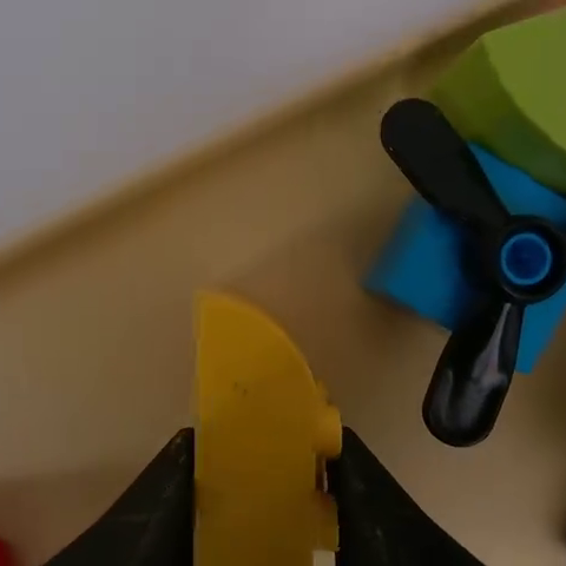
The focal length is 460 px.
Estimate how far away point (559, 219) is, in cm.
8.3
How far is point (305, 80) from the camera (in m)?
0.106
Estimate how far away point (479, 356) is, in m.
0.081
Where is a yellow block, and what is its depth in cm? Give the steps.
Pixel: (268, 427)
Edges: (197, 429), (340, 431)
Size in pixels = sqrt((340 - 197)**2 + (431 - 429)**2) = 143 px
Real size ~ 2.5 cm
Distance from the camera = focal length * real size / size in pixels = 460 * 2.5 / 143 = 8.0 cm
